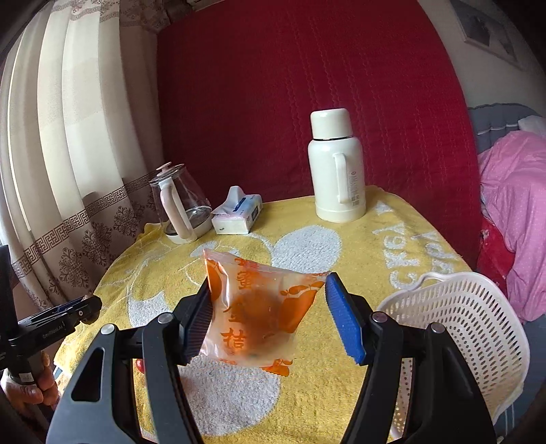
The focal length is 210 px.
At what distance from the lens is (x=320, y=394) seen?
0.161m

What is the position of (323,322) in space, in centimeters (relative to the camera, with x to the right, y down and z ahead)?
(6.9, 12.8, 24.5)

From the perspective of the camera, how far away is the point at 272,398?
167mm

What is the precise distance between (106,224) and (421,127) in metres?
1.486

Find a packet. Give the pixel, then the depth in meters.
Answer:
(259,314), 0.100 meters

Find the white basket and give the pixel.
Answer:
[478, 328]

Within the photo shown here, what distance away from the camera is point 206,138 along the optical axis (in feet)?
3.285

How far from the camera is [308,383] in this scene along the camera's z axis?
177mm

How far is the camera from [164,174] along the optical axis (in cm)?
46.6

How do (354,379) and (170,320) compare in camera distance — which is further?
(354,379)

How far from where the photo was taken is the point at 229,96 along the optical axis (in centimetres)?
91.1

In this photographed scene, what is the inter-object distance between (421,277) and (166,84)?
1429 mm

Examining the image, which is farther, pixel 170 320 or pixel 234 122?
pixel 234 122

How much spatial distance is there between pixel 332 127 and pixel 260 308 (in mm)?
386

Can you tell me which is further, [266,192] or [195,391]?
[266,192]

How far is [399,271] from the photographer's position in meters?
0.281

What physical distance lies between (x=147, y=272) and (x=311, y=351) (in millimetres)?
396

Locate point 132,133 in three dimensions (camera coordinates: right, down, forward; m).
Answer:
(-0.671, -0.442, 0.790)

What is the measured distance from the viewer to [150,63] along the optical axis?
0.850 metres
